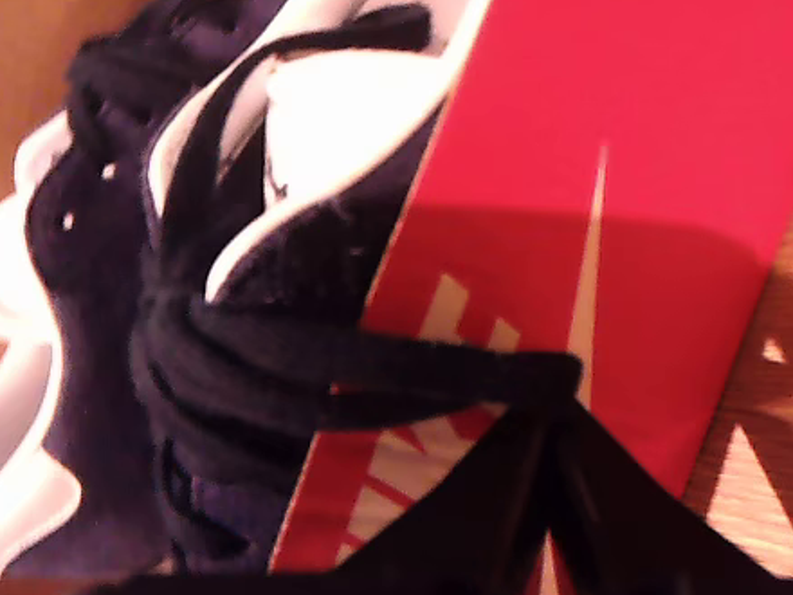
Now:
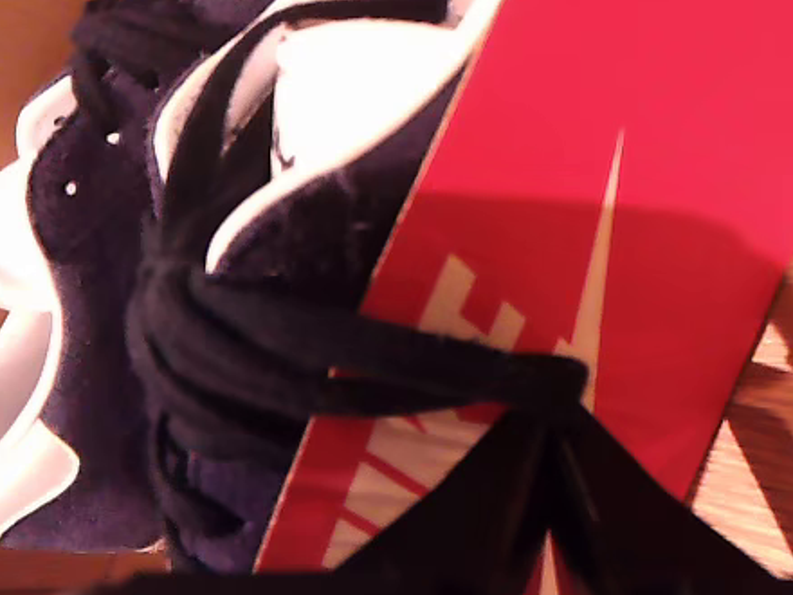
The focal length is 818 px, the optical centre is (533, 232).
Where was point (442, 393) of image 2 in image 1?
moved
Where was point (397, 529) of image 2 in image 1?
on the gripper
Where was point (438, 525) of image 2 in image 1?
on the gripper
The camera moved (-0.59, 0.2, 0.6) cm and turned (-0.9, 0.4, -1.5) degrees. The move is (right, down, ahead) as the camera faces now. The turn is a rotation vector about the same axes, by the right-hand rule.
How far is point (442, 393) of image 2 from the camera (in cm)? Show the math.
Same point in image 1: it moved, so can't triangulate
Estimated depth ≈ 10.6 cm
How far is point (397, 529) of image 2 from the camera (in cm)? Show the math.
Same point in image 1: it moves with the camera, so can't triangulate
Estimated depth ≈ 8.6 cm
